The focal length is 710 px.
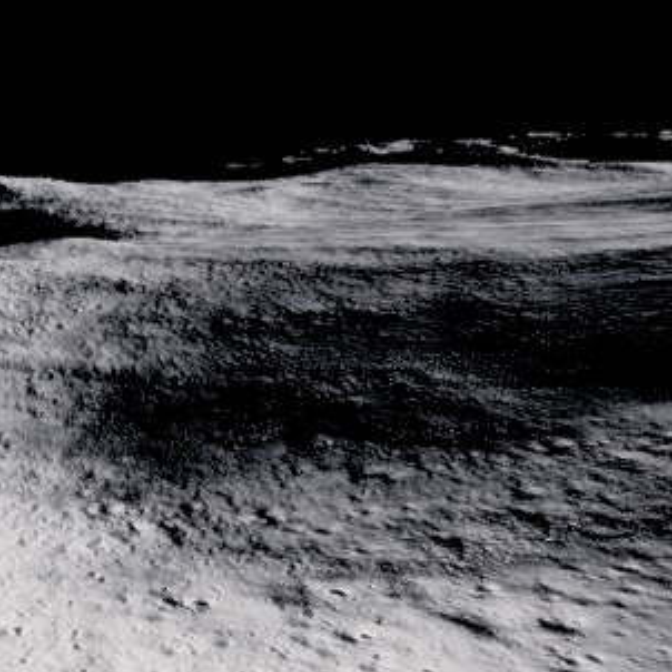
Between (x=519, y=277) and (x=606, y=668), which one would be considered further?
(x=519, y=277)

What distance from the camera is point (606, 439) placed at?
1487 inches

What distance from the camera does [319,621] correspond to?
21634 millimetres

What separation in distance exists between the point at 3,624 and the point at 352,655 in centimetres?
1100

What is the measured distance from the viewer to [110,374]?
5763 centimetres

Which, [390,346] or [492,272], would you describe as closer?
[390,346]

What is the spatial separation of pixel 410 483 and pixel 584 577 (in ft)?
41.5

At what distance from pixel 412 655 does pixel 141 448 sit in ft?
101

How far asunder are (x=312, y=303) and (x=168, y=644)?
56.1 meters

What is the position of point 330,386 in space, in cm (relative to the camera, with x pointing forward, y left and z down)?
(5231, 88, 361)

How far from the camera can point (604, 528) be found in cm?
2756

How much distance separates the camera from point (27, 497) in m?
38.1

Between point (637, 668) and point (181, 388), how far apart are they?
42270mm

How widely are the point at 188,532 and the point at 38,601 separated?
30.9 ft

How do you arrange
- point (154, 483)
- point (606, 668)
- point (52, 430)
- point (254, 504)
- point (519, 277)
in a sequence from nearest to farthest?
1. point (606, 668)
2. point (254, 504)
3. point (154, 483)
4. point (52, 430)
5. point (519, 277)

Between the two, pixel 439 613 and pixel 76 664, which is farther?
pixel 439 613

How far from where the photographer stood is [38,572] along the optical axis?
1074 inches

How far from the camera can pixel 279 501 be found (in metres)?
35.5

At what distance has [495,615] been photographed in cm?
2131

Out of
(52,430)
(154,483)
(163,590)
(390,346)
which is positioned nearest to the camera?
(163,590)

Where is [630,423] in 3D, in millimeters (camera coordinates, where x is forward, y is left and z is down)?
(39354, -14246, 4350)

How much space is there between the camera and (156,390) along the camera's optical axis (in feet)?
180

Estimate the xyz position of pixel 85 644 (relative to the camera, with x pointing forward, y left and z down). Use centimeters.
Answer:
(1992, 729, 886)
